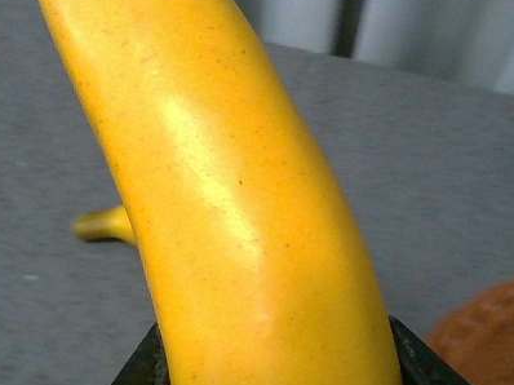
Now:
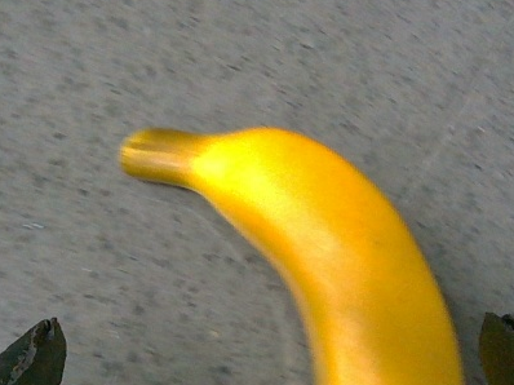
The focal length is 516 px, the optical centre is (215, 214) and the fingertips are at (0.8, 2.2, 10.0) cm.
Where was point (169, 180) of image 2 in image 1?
[101, 234]
